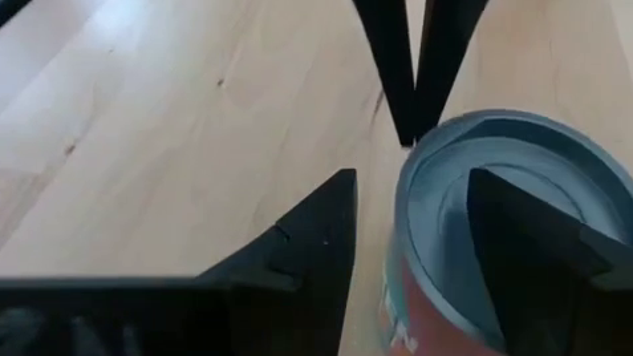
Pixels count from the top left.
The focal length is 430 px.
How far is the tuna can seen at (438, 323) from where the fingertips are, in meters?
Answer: 0.030 m
